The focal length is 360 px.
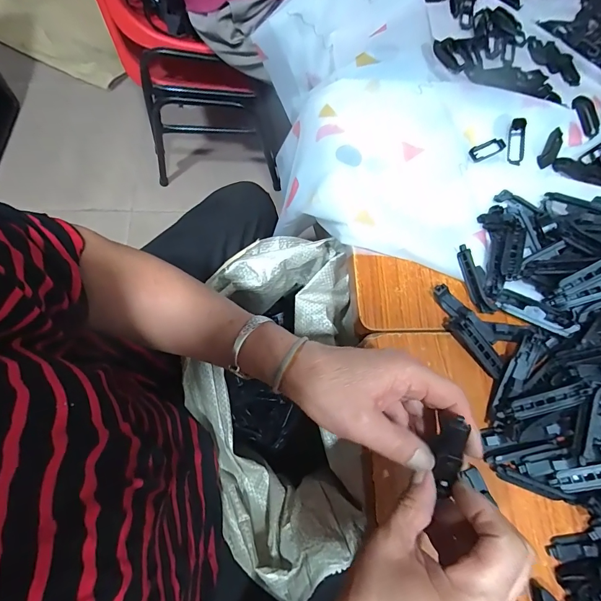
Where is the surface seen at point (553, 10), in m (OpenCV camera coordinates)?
(0.390, -0.448, 0.558)

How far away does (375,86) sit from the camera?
1.453 feet

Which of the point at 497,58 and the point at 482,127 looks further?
the point at 497,58

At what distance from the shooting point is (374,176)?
419 mm

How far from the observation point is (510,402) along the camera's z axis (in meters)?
0.33

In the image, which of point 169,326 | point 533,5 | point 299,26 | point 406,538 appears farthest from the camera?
point 533,5

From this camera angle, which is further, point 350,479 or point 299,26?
point 299,26

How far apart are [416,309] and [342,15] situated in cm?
42.8

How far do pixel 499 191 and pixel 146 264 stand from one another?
396 mm

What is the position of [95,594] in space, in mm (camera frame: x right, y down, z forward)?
(-112, 161, 197)

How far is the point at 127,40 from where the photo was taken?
2.415 ft

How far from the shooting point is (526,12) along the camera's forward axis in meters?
0.55

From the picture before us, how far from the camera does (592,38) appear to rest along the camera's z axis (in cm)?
51.2

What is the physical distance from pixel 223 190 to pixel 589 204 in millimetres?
480

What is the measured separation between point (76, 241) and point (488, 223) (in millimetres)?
402

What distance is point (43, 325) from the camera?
25.2 centimetres

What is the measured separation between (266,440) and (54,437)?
1.271ft

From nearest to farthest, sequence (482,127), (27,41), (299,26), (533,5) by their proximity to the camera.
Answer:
(482,127) < (299,26) < (533,5) < (27,41)

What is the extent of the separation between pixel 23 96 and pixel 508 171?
1.50 metres

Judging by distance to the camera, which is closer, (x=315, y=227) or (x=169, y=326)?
(x=169, y=326)

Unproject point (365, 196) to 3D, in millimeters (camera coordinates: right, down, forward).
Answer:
(75, -119, 415)

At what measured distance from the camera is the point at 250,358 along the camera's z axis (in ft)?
0.87

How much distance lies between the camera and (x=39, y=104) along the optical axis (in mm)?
1217
